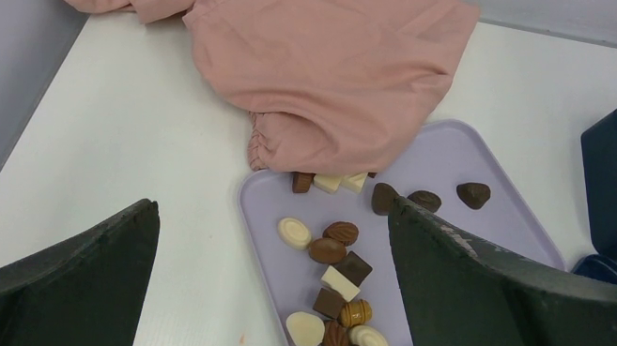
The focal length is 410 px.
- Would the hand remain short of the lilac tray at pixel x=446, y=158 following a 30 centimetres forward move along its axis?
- no
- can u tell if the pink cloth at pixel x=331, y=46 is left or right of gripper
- right
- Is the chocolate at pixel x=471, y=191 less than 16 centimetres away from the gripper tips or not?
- no
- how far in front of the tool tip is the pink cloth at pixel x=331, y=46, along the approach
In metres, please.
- 0.329 metres
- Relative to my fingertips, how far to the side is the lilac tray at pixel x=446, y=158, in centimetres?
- right by 20.4 centimetres
